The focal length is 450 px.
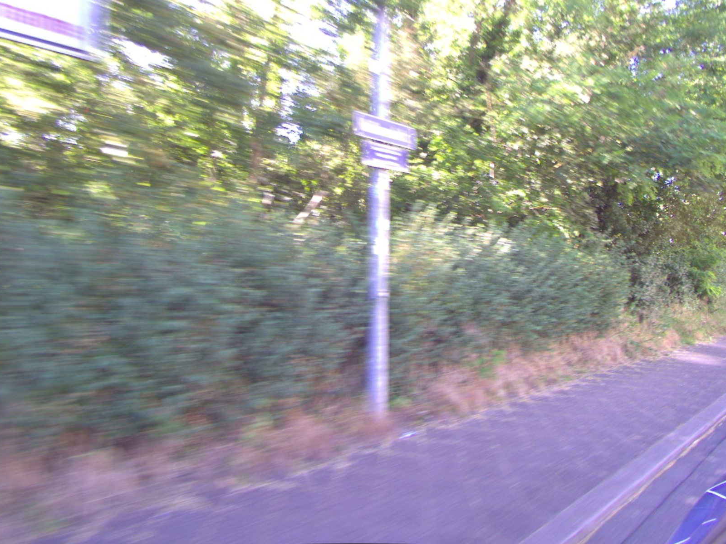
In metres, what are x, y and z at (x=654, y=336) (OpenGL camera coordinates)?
(5.44, -1.15, -8.44)

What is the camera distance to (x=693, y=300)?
10979 mm

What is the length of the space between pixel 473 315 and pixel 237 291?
2.97 meters

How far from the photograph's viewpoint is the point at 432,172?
24.2 feet

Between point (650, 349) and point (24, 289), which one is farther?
point (650, 349)

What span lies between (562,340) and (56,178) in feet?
22.3

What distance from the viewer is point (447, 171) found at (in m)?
8.72

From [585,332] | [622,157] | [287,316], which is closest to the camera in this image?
[287,316]

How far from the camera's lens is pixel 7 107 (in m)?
2.92

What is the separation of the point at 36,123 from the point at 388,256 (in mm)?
3149

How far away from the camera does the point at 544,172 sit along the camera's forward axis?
24.9ft

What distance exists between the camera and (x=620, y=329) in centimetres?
799

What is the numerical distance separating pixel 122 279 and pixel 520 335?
16.2 feet

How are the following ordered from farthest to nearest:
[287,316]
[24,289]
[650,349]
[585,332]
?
[650,349] → [585,332] → [287,316] → [24,289]

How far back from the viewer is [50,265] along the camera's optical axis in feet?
8.47

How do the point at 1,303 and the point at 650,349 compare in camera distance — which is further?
the point at 650,349

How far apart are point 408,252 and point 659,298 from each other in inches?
290

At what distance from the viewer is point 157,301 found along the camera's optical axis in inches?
115

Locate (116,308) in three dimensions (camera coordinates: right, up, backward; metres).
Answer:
(-1.59, -0.23, -2.90)

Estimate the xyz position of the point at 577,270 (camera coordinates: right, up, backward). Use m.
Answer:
(3.15, 0.02, -6.63)

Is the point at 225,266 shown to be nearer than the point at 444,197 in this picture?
Yes

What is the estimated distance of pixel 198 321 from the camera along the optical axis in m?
3.16

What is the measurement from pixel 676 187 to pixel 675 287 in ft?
25.8
